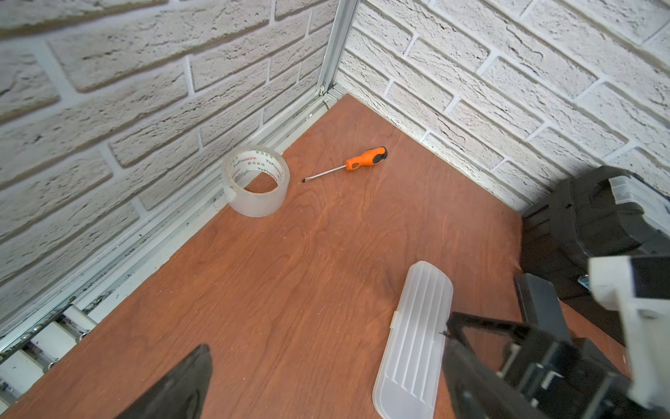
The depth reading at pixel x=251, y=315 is 298 mm.
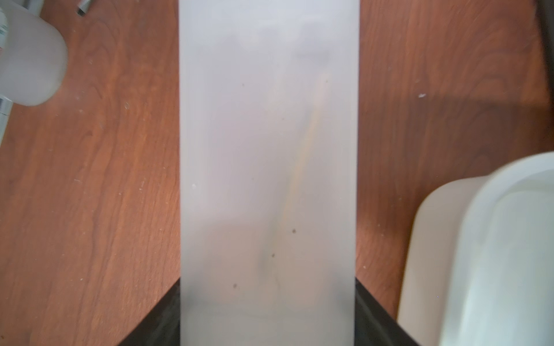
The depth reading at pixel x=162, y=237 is 191 mm.
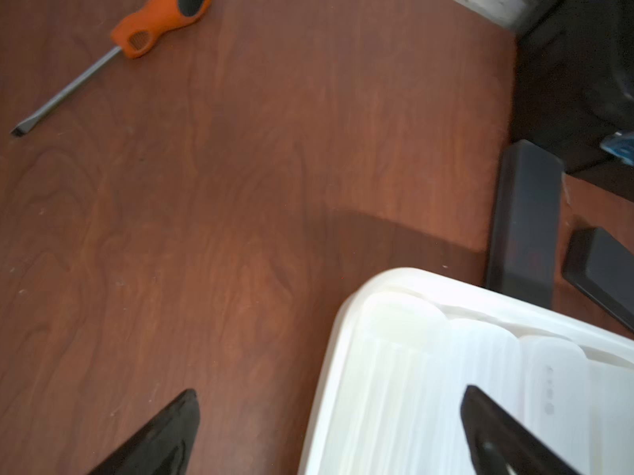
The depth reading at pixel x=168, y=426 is 77 mm.
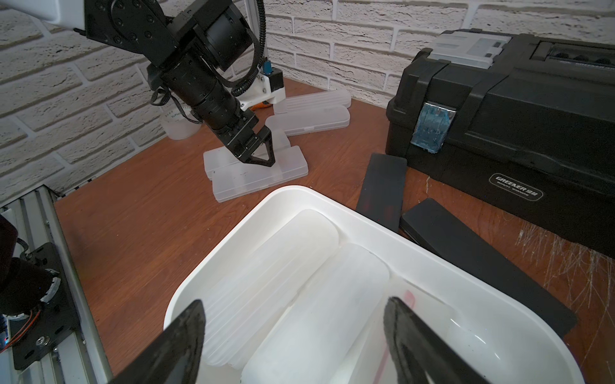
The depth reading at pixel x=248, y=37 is 289 mm.
